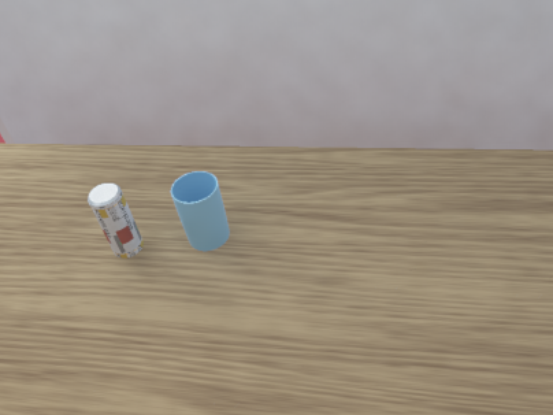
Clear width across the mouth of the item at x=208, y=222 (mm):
72
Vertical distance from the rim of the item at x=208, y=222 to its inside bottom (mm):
110
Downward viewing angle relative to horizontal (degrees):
44
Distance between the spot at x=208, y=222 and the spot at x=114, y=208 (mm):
149
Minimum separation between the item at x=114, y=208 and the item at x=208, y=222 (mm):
77
